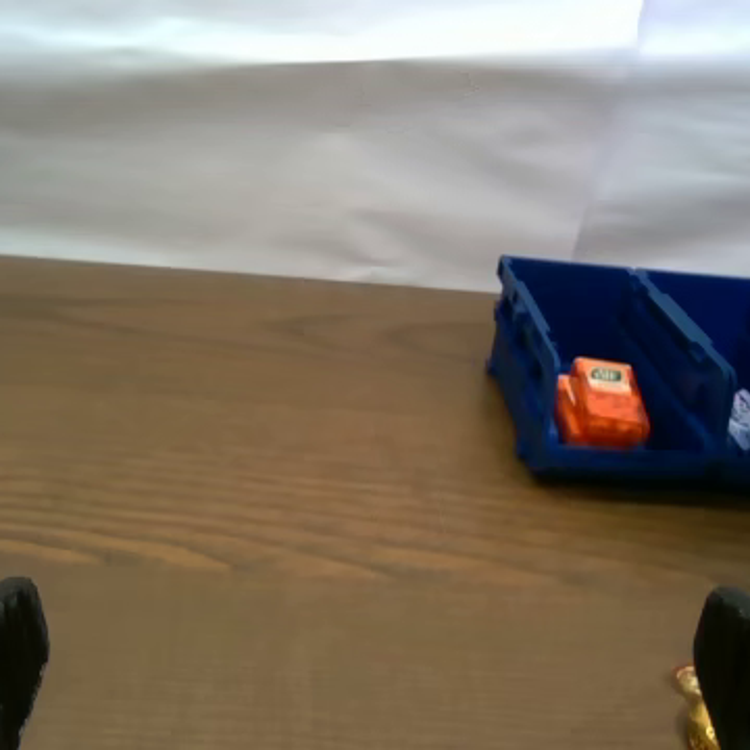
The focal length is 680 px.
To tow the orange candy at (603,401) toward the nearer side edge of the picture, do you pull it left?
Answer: no
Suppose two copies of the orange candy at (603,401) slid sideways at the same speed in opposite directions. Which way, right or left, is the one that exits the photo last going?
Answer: left
